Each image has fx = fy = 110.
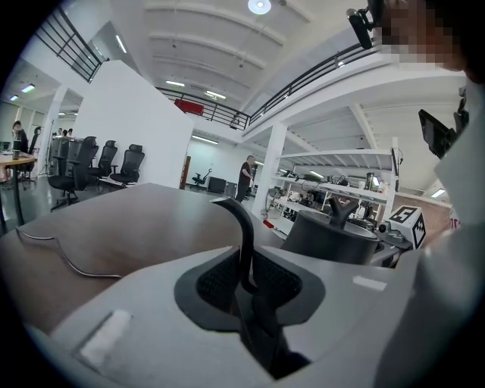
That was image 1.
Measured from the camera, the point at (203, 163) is 4.43 meters away.
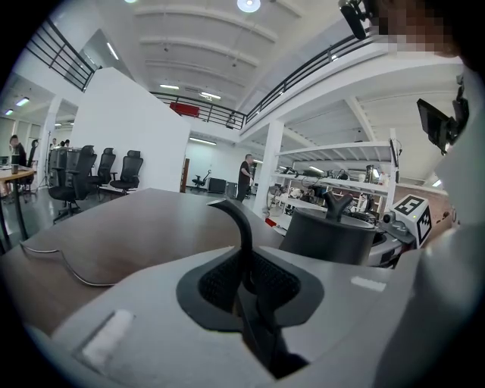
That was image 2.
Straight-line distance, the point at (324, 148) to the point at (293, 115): 1.02 meters.
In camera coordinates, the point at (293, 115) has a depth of 1.72 meters.
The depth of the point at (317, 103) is 1.23 meters.
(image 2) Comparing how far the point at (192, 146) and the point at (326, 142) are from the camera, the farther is the point at (192, 146).
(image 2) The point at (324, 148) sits 1.18 meters from the camera.
